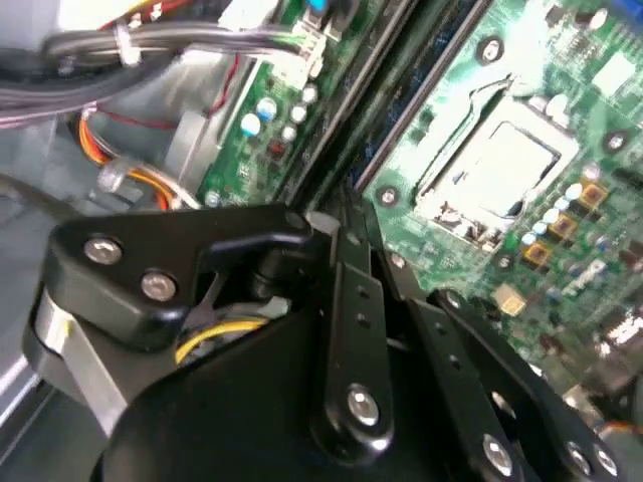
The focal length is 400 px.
range to the surface at column 327, row 413 (centimeters):
6
the surface at column 553, row 463 camera depth (centimeters):
8
lens-to-surface at column 27, row 375 distance (centimeters):
14
3D dist the surface at column 327, row 413 to the surface at column 553, row 463 (centimeters):
5
the surface at column 208, row 45 depth value (centimeters):
12
